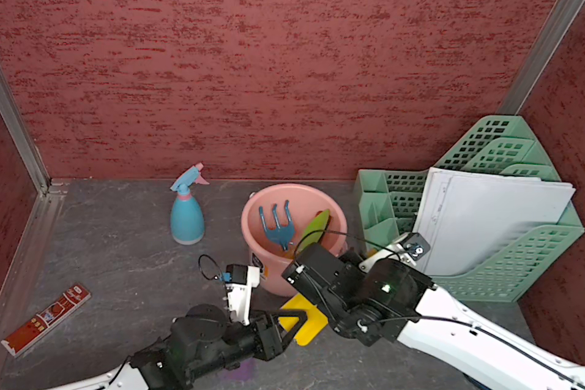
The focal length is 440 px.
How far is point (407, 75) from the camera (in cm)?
101.4
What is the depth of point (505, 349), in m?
0.444
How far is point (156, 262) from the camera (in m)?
1.067
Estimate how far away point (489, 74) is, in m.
1.014
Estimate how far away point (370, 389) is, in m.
0.878
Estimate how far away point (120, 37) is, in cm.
94.0
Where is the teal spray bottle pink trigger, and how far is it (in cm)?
(188, 219), 106.0 cm
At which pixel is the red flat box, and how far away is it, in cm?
(19, 341), 92.6 cm
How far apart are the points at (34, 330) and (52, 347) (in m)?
0.055
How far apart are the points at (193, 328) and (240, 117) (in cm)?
66.6
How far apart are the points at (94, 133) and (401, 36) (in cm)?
76.4
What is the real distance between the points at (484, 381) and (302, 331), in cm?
28.9
